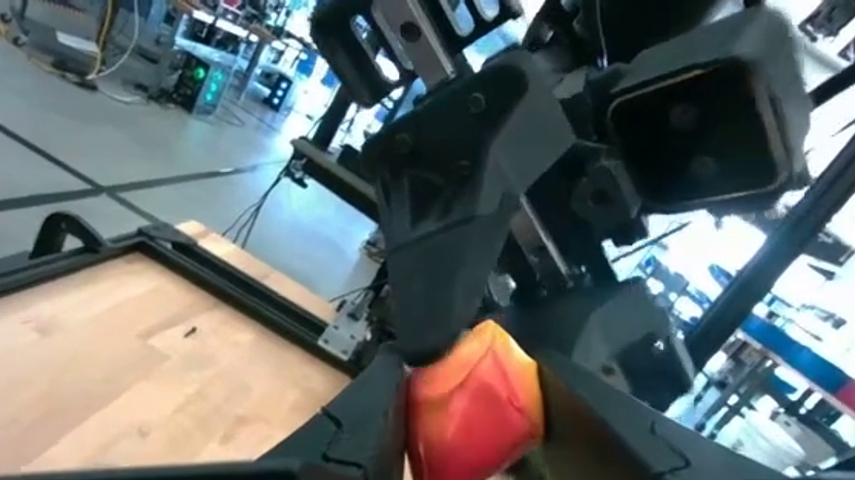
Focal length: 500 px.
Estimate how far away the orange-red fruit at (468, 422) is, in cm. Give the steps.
Actual size ≈ 2.5 cm
Edges: (428, 365), (502, 470)
Apparent size = √((502 - 428)² + (470 - 365)²) = 128 px
Depth = focal length · actual size / apparent size = 500 · 2.5 / 128 = 9.8 cm
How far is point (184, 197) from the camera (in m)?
3.02
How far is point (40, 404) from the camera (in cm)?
41.7
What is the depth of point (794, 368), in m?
3.83
